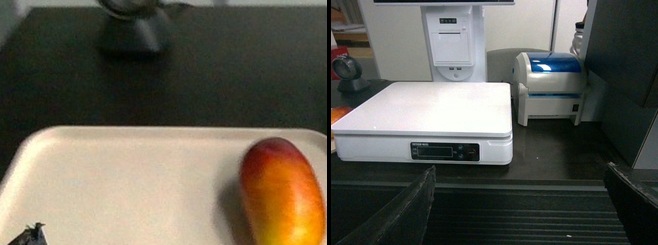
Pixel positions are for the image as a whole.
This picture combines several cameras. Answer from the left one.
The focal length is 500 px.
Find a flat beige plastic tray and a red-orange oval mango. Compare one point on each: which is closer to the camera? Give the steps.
Flat beige plastic tray: at (102, 235), depth ≈ 40.3 cm
Red-orange oval mango: at (283, 199), depth ≈ 35.9 cm
Compare the depths: 35.9 < 40.3
Answer: red-orange oval mango
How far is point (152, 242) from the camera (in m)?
0.40
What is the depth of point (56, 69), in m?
0.61
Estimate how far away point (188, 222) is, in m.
0.41
